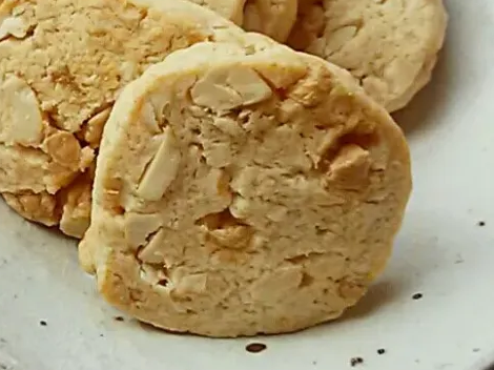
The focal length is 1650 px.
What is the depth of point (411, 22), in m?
0.329
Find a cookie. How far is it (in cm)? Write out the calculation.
Pixel: (244, 192)
Opposite edges: (80, 249), (402, 139)
Span in the image = sqrt((402 - 80)^2 + (249 - 139)^2) = 340 px
Actual span: about 6.1 cm
Distance from the camera = focal length * actual span / span in the image = 1650 * 6.1 / 340 = 29.6 cm
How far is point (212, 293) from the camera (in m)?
0.301
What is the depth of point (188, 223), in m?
0.297
